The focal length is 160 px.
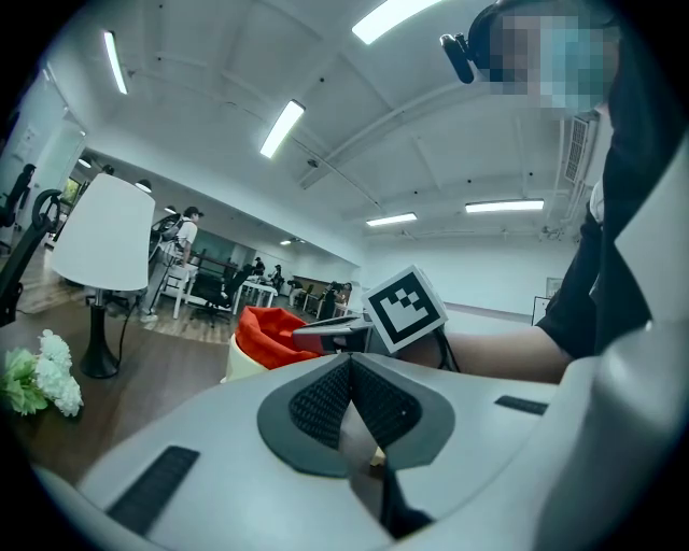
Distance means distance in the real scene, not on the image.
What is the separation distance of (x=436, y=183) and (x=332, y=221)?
112.58 inches

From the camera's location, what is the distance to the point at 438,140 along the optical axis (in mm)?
1824

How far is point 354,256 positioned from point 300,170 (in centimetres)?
291.5

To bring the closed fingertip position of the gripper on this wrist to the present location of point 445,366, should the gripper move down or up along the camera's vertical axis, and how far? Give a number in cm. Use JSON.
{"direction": "down", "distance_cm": 4.8}

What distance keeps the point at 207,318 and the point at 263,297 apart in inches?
77.59

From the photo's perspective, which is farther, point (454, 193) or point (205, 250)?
point (205, 250)

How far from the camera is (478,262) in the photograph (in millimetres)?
3035

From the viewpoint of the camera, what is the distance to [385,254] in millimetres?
4842

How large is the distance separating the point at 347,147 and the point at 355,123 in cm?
48.7

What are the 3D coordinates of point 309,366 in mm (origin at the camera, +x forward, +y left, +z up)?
(86, 22, -55)

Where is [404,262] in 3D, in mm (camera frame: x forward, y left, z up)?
(4358, -1601, 307)

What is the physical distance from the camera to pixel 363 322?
0.588ft

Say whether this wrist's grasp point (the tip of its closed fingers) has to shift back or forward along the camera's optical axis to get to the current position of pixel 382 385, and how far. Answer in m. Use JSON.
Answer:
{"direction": "back", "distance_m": 0.038}

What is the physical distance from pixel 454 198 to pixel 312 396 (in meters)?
3.54

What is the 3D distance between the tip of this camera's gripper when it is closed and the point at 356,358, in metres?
0.01

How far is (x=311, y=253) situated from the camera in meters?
5.62

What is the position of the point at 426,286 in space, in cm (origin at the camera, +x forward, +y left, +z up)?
(14.2, -7.5, -1.3)

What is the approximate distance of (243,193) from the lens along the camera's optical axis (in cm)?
300.6

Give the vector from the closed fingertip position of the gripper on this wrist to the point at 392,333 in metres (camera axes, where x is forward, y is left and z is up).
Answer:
(0.032, -0.034, -0.002)

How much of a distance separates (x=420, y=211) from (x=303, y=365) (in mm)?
3954

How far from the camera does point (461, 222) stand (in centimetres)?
312.3

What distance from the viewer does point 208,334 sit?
1.72 metres

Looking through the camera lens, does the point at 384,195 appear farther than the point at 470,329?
Yes

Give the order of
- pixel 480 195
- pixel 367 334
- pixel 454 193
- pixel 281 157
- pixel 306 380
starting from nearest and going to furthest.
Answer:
pixel 306 380 < pixel 367 334 < pixel 480 195 < pixel 454 193 < pixel 281 157

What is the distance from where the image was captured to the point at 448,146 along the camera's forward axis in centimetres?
185.3

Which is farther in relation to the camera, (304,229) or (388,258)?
(388,258)

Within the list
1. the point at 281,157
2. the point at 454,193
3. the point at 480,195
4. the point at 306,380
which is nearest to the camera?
the point at 306,380
